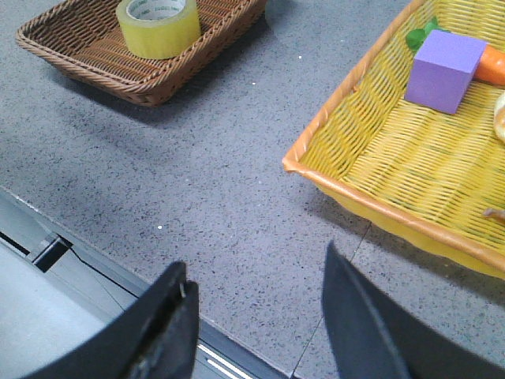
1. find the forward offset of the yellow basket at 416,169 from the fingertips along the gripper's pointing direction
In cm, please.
28.1 cm ahead.
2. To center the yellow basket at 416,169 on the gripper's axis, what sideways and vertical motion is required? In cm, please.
It's 16.5 cm right and 5.9 cm down.
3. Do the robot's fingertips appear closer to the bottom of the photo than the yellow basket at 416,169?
Yes.
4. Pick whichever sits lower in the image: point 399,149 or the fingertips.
In the image, the fingertips appear lower than point 399,149.
